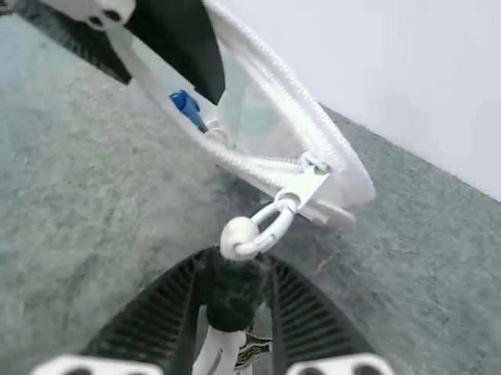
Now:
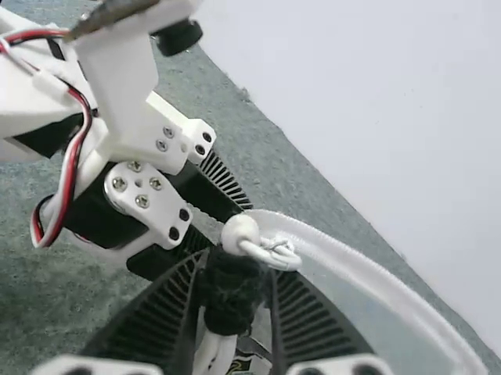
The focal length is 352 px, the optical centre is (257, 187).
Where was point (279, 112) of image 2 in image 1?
[293, 66]
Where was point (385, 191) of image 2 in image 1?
[469, 127]
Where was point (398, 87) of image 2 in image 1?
out of view
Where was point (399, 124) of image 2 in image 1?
[468, 25]
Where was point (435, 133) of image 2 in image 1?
out of view
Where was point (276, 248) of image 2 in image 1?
moved
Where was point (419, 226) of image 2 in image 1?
out of view
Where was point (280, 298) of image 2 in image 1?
on the gripper
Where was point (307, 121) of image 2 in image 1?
[332, 65]
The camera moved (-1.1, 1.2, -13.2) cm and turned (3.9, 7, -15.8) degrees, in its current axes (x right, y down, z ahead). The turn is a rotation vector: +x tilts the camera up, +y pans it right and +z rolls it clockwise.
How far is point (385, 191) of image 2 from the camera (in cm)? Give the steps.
Match in image 1: (469, 127)
Lens distortion: small
With the camera's turn undone = (469, 127) rotated by (-3.9, -7, 15.8) degrees = (418, 204)
Shift in x = 418 − 385 = 33 px
Pixels from centre = 418 − 257 = 161 px
Depth = (focal length × move right − pixels from centre × move ahead) ÷ shift = (352 × (-1.1) − 161 × (-13.2)) ÷ 33 = (-387.2 − (-2125.2)) ÷ 33 = 1738 ÷ 33 = 52.7 cm
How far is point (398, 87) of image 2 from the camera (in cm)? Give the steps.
Match in image 1: out of view, so can't triangulate
Depth by eye ≈ 50.2 cm
